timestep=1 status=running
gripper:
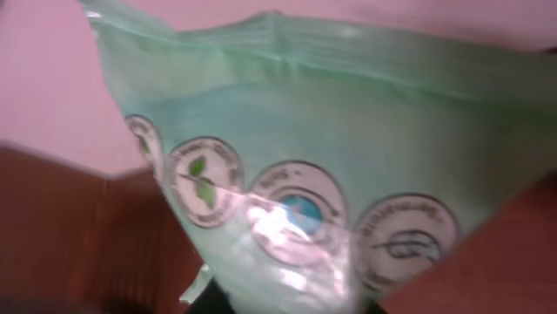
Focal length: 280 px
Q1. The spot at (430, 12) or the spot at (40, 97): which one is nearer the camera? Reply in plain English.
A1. Of the spot at (40, 97) and the spot at (430, 12), the one nearer the lens is the spot at (430, 12).

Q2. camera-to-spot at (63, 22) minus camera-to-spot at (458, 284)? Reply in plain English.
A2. Measured from the camera, the spot at (63, 22) sits behind the spot at (458, 284) by 0.058m.

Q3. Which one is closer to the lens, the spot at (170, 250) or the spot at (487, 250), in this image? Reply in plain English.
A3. Of the spot at (170, 250) and the spot at (487, 250), the shallower in depth is the spot at (487, 250).

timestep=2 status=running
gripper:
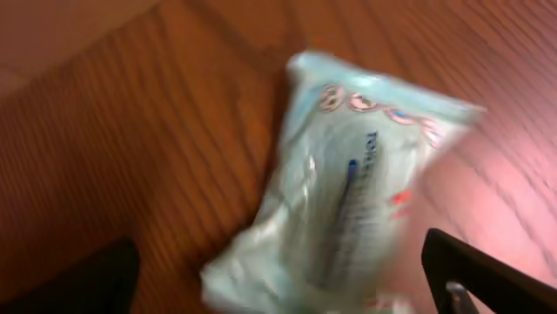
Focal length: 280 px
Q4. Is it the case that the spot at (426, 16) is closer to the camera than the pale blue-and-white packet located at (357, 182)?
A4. No

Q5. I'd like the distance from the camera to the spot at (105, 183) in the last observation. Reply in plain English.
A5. As far as I can tell, the spot at (105, 183) in the last observation is 0.172m from the camera.

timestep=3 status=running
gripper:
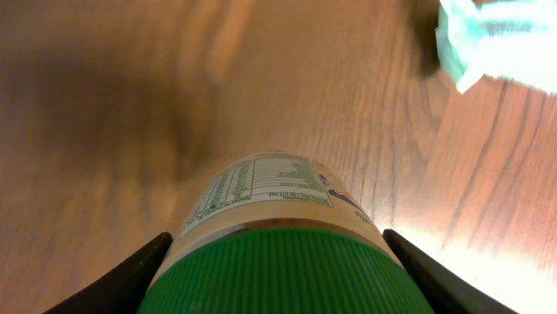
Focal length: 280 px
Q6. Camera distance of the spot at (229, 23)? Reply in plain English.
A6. From where the picture was taken, the spot at (229, 23) is about 0.216m away.

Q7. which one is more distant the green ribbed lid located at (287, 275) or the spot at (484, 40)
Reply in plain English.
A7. Comparing the spot at (484, 40) and the green ribbed lid located at (287, 275), the more distant object is the spot at (484, 40).

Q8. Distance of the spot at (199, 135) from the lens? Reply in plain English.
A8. Seen from the camera, the spot at (199, 135) lies at a depth of 0.209m.

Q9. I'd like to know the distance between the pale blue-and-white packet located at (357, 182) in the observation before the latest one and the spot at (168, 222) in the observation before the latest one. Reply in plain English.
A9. Measured point to point, the pale blue-and-white packet located at (357, 182) in the observation before the latest one and the spot at (168, 222) in the observation before the latest one are 0.106m apart.

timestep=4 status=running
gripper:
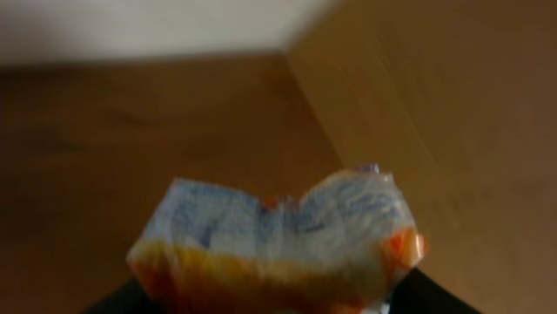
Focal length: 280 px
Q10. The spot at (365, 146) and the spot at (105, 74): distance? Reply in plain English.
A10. Going straight from the spot at (365, 146) to the spot at (105, 74) covers 0.465m.

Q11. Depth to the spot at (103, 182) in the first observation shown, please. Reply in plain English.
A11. Measured from the camera, the spot at (103, 182) in the first observation shown is 0.796m away.

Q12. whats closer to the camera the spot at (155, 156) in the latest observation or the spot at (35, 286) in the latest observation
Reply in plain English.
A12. The spot at (155, 156) in the latest observation and the spot at (35, 286) in the latest observation differ in depth, and the closer of them is the spot at (35, 286) in the latest observation.

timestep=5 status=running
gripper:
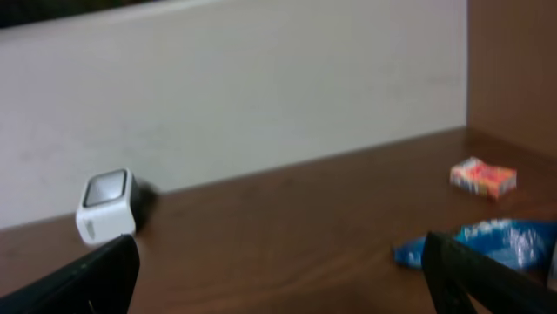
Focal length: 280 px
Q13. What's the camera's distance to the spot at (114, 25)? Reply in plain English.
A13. From the viewpoint of this photo, the spot at (114, 25) is 0.513m away.

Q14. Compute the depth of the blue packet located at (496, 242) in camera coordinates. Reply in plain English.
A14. Along the camera's viewing axis, the blue packet located at (496, 242) is 0.303m out.

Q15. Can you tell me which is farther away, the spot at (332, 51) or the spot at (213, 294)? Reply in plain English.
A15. Of the spot at (332, 51) and the spot at (213, 294), the one sitting further away is the spot at (332, 51).

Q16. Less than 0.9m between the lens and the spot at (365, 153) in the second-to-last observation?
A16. Yes

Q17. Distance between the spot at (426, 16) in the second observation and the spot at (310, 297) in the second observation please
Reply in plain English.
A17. The distance of the spot at (426, 16) in the second observation from the spot at (310, 297) in the second observation is about 0.172m.

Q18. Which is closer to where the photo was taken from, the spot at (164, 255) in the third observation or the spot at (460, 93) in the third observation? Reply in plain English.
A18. The spot at (164, 255) in the third observation and the spot at (460, 93) in the third observation differ in depth, and the closer of them is the spot at (164, 255) in the third observation.

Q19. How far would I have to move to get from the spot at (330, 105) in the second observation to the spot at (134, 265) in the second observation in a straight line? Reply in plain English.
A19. Measured point to point, the spot at (330, 105) in the second observation and the spot at (134, 265) in the second observation are 0.108m apart.

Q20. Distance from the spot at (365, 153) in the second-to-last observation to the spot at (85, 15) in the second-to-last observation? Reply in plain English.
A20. A string stretched from the spot at (85, 15) in the second-to-last observation to the spot at (365, 153) in the second-to-last observation would measure 0.500m.

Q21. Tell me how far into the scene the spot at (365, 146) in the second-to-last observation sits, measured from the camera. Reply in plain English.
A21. The photo places the spot at (365, 146) in the second-to-last observation at a depth of 0.577m.

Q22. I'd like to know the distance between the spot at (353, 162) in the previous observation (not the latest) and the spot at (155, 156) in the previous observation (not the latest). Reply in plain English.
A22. distance from the spot at (353, 162) in the previous observation (not the latest) to the spot at (155, 156) in the previous observation (not the latest) is roughly 0.407m

